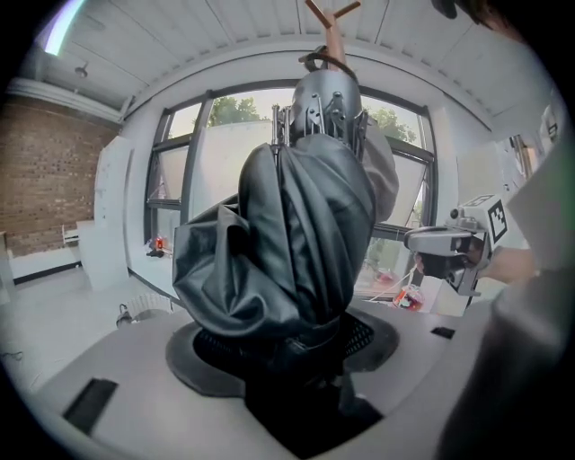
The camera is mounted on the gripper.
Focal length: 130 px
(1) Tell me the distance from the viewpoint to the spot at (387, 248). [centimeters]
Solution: About 125.3 cm.
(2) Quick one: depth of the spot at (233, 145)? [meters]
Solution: About 1.256 m.
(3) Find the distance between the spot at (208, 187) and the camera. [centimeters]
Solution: About 135.6 cm.
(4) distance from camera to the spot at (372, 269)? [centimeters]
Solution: About 132.2 cm.
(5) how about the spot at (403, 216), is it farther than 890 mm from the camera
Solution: Yes.
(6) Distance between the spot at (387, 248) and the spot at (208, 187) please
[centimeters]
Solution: About 206.5 cm.
